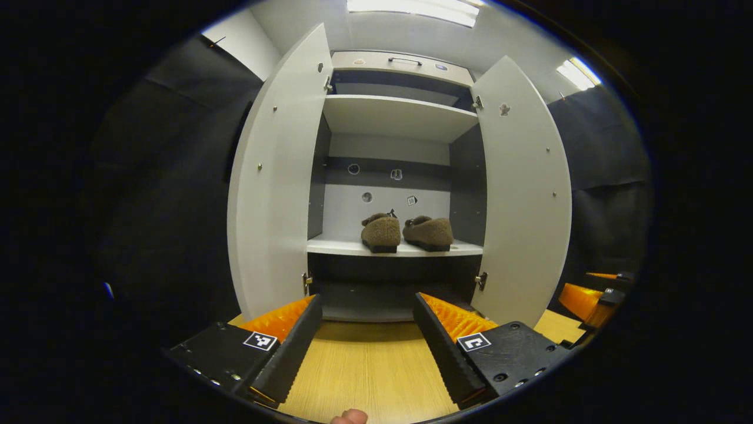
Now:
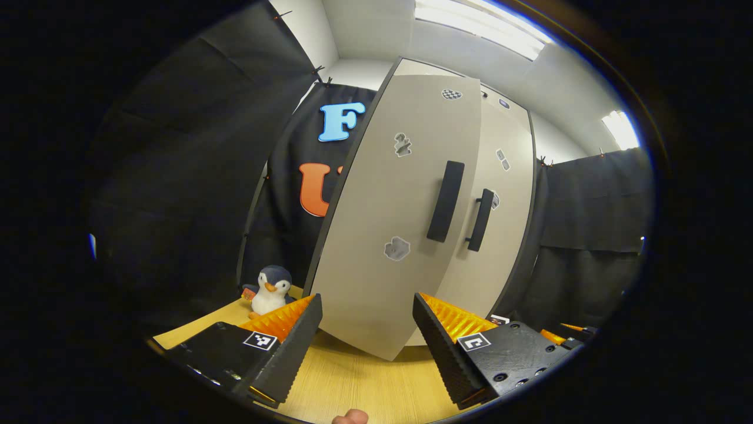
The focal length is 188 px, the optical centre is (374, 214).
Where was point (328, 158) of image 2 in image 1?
hidden
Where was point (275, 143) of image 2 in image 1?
hidden
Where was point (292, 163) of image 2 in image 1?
hidden
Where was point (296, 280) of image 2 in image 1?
hidden
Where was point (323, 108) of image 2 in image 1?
hidden
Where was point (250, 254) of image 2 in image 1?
hidden
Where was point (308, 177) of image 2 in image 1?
hidden
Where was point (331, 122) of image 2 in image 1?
hidden
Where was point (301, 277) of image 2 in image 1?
hidden
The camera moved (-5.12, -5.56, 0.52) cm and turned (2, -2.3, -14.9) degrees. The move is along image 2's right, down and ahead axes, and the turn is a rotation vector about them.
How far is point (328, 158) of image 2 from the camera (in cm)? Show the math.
Same point in image 1: hidden, so can't triangulate
Depth: about 106.3 cm
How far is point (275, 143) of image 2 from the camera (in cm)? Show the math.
Same point in image 1: hidden, so can't triangulate
Depth: about 98.3 cm
